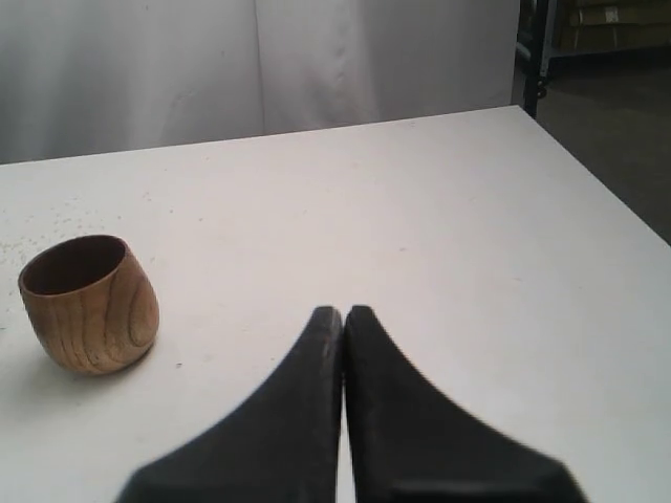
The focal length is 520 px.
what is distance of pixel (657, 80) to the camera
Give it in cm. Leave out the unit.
295.6

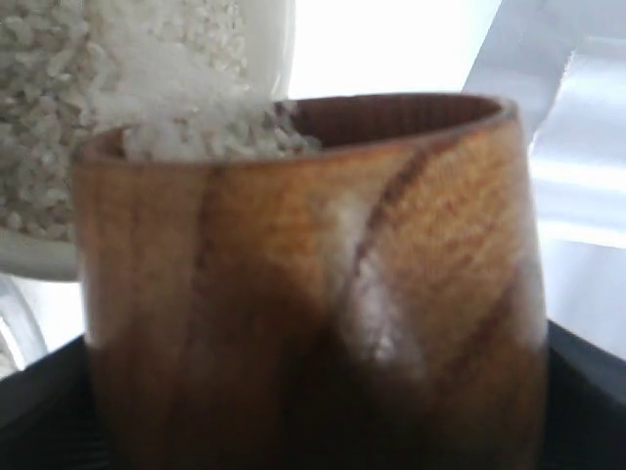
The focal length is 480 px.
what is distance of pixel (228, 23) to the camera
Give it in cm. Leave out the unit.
16.6

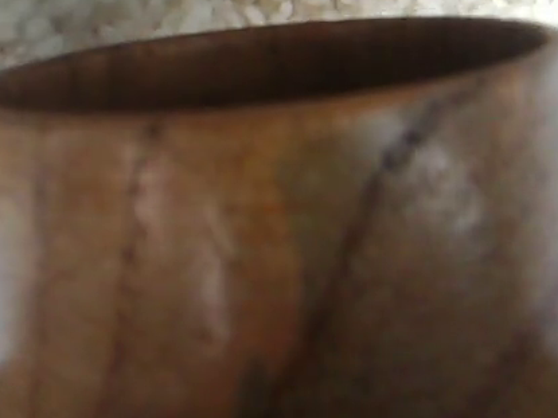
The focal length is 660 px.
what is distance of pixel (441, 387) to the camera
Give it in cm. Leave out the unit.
6.4

